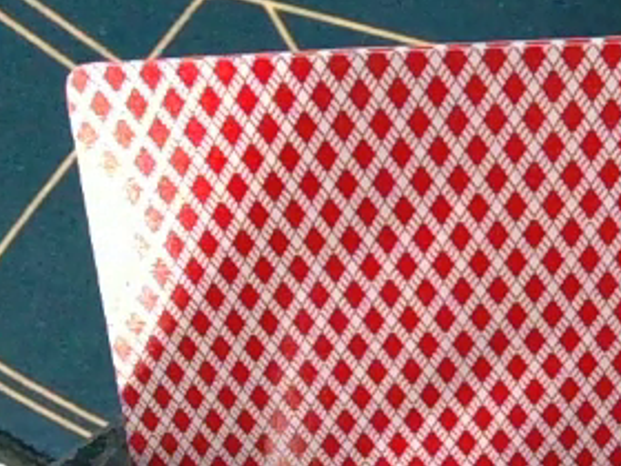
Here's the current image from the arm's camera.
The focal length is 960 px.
Less than 6.9 cm between the lens and the spot at pixel (202, 67)? No.
Say the depth of the spot at pixel (340, 194). Round it. It's roughly 10 cm from the lens.
Distance between the spot at pixel (340, 194) and the spot at pixel (158, 38) please
Round it. Roughly 15 cm in a straight line.
